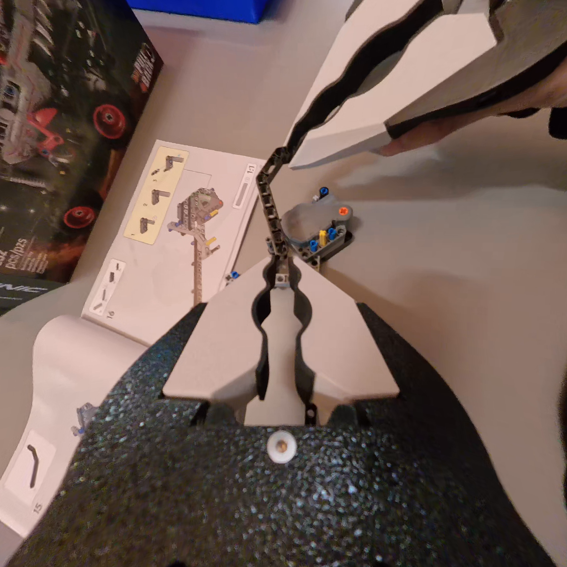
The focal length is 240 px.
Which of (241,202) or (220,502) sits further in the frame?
(241,202)

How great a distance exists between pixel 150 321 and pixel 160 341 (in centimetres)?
15.8

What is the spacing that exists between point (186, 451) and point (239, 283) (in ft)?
0.228

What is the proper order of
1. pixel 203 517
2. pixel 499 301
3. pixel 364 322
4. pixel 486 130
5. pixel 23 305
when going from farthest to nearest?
pixel 23 305, pixel 486 130, pixel 499 301, pixel 364 322, pixel 203 517

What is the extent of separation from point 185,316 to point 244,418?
0.136m

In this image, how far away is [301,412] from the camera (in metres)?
0.184

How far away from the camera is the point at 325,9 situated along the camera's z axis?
9.62 inches

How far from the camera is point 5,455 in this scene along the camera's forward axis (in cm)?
21.7

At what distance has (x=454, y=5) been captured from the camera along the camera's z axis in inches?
4.26

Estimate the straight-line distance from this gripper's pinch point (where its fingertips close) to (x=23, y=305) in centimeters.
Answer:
28.1

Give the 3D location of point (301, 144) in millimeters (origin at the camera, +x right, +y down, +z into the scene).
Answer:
(11, -82, 140)

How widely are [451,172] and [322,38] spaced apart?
0.620 ft

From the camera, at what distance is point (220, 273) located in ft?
0.701

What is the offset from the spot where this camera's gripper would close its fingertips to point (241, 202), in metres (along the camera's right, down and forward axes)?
(-0.040, -0.061, 0.069)

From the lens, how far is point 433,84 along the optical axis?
97mm

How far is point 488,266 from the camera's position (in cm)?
18.1

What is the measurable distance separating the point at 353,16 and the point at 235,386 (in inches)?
6.91

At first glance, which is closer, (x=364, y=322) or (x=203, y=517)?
(x=203, y=517)

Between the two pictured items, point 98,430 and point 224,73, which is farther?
point 224,73

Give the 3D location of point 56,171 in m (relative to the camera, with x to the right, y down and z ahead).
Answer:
(-0.192, -0.095, 0.202)

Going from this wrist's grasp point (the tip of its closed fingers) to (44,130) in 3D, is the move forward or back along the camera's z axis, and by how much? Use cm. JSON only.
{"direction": "forward", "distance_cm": 3.5}

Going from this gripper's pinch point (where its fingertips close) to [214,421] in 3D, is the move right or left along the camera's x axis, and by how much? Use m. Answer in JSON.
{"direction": "left", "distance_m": 0.017}

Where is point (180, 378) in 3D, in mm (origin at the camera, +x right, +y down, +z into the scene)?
(-29, 27, 68)

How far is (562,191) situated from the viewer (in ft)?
0.594

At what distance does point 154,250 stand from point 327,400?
0.219m

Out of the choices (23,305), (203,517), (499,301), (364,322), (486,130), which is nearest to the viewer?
(203,517)

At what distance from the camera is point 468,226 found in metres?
0.188
